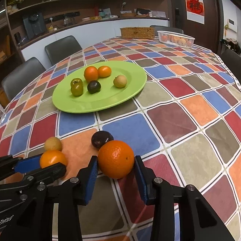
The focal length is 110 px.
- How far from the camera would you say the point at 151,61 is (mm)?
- Estimated at 334 millimeters.
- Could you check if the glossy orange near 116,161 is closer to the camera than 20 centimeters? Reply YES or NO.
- YES
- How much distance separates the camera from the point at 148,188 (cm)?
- Depth: 6.9 centimeters.
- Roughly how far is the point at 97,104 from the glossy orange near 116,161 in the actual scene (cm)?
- It's about 11.3 centimeters.
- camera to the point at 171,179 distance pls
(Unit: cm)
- Somewhere near 11.3 centimeters.
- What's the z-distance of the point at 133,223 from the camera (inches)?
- Approximately 3.3 inches.
